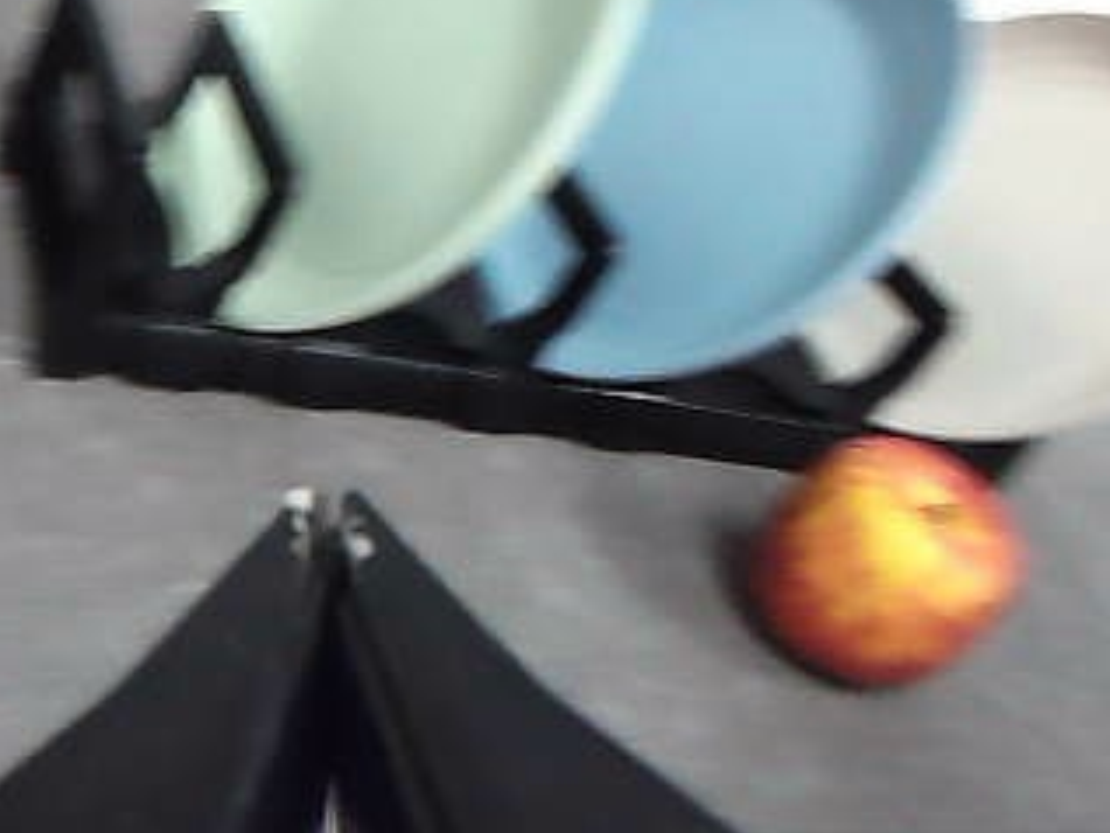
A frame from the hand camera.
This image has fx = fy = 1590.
Between the blue plate and the apple, the one that lies farther from the camera is the blue plate.
Width-wise, the apple comes in at 0.080 m.
